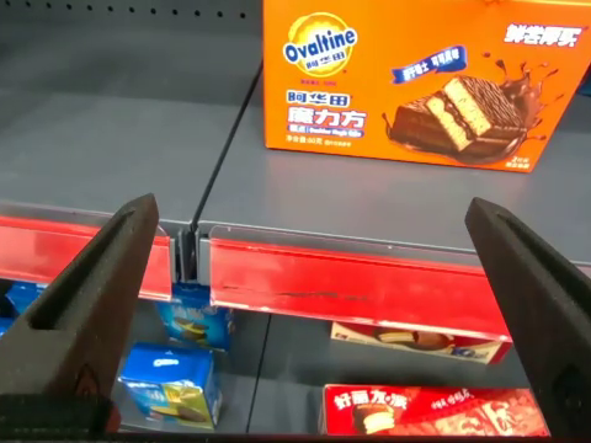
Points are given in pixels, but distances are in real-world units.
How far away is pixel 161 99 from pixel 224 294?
19.4 centimetres

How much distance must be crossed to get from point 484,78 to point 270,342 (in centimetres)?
53.7

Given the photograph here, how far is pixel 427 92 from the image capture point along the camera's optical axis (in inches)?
10.04

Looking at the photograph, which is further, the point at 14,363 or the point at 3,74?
the point at 3,74

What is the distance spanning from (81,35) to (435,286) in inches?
17.94

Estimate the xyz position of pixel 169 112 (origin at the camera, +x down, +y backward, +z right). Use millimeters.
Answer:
(-90, -329, -104)

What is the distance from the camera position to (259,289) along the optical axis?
0.242 metres

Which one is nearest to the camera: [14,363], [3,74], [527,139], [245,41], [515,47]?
[14,363]

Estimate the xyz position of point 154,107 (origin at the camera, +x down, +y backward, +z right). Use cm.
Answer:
(-9.6, -33.4, -11.9)

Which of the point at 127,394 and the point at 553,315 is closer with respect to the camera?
the point at 553,315

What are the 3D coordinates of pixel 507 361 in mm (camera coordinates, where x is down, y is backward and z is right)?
(226, -655, 343)

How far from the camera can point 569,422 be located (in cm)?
7.9

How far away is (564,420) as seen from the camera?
0.263ft

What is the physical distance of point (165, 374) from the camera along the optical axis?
49.2 centimetres

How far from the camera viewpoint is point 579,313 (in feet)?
0.264

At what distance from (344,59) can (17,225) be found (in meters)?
0.224

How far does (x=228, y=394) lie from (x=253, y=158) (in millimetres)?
451

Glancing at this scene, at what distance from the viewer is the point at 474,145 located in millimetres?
274

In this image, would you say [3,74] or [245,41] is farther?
[245,41]

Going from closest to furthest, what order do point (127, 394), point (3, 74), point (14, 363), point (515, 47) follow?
point (14, 363) < point (515, 47) < point (3, 74) < point (127, 394)

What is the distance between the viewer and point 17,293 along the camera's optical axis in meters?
0.571

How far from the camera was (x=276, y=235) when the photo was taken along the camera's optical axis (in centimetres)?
23.6

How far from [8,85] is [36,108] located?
0.060 meters
